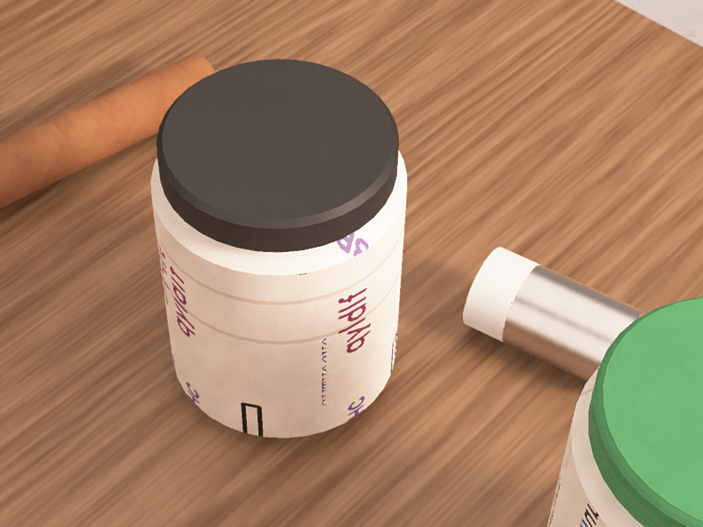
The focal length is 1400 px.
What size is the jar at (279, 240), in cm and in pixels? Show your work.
Real span ≈ 13.6 cm
Opposite edges: (279, 59), (279, 436)
Apparent span = 436 - 59 = 377 px
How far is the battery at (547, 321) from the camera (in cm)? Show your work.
Real span ≈ 3.2 cm
Opposite edges: (533, 354), (567, 278)
Apparent span = √((567 - 533)² + (354 - 278)²) = 83 px
Depth = focal length × real span / apparent span = 1400 × 3.2 / 83 = 54.0 cm
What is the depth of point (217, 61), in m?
0.654
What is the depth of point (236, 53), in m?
0.658
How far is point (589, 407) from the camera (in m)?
0.382
